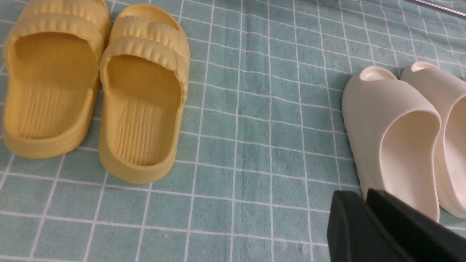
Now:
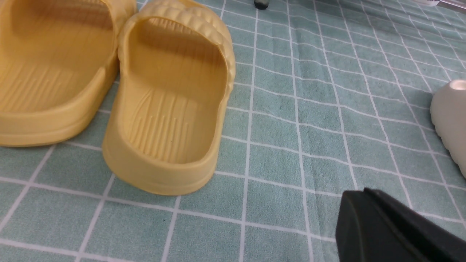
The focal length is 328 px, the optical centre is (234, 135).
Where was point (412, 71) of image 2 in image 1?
[341, 52]
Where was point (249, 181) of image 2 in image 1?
[198, 166]
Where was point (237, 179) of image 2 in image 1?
[190, 165]
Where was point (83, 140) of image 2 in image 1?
[84, 143]
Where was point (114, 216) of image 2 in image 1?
[112, 197]
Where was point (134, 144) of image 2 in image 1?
[119, 150]
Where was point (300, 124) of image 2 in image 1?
[239, 116]
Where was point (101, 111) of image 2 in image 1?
[94, 119]
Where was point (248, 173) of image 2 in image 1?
[198, 160]
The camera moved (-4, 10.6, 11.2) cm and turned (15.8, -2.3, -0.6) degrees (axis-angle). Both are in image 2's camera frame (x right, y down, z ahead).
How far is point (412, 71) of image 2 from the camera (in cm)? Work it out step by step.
Match in image 1: (341, 52)
Lens distortion: small
With the camera's turn undone = (341, 52) rotated by (-15.8, 2.3, 0.6) degrees = (353, 145)
Shift in y = 145 − 71 = 74 px
Pixels from centre = 145 − 135 = 10 px
Depth = (focal length × move down − pixels from centre × move ahead) / shift = (328 × 10.6 − 10 × 11.2) / 74 = (3476.8 − 112) / 74 = 3364.8 / 74 = 45.5 cm
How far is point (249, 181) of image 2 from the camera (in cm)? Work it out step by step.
Match in image 1: (198, 166)
Lens distortion: small
With the camera's turn undone = (198, 166) rotated by (-15.8, 2.3, 0.6) degrees = (209, 262)
Shift in y = 262 − 181 = 81 px
Pixels from centre = 262 − 135 = 127 px
Depth = (focal length × move down − pixels from centre × move ahead) / shift = (328 × 10.6 − 127 × 11.2) / 81 = (3476.8 − 1422.4) / 81 = 2054.4 / 81 = 25.4 cm
